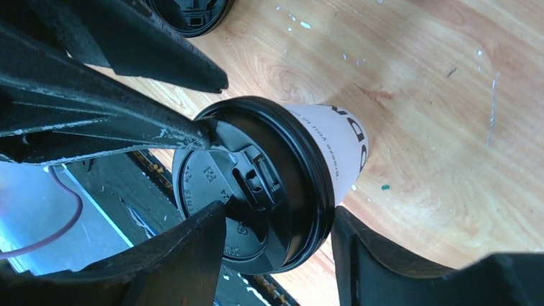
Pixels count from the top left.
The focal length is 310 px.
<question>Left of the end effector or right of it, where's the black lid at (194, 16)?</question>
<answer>left</answer>
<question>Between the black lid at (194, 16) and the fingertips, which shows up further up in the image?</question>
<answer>the black lid at (194, 16)</answer>
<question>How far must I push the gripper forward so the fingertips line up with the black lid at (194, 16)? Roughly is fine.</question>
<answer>18 cm</answer>
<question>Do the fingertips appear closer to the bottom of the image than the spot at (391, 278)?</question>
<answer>no</answer>
